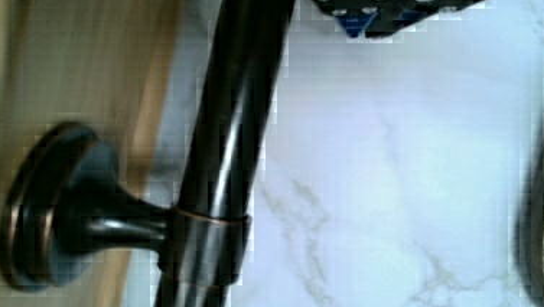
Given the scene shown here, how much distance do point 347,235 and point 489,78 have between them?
0.105 m

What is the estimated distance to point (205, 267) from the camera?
0.405ft

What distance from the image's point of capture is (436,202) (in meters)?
0.218

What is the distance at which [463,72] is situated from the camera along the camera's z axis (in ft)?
0.715

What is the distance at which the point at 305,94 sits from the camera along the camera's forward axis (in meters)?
0.216

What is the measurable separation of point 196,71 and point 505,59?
152 millimetres

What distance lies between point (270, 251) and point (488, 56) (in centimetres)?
14.4

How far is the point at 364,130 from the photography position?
217 millimetres

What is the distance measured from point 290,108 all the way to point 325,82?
0.021 metres

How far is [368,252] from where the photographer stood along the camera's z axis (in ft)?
0.713

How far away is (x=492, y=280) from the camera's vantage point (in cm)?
21.9

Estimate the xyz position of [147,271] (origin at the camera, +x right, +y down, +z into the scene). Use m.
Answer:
(-0.059, 0.056, 0.215)

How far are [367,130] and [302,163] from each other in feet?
0.117

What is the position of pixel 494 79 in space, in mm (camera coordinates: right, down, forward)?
(110, -36, 218)

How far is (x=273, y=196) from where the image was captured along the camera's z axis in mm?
216

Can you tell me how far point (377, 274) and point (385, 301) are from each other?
0.046 feet

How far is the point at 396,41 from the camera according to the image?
0.217 meters

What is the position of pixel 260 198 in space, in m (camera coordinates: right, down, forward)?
(-0.006, 0.022, 0.216)
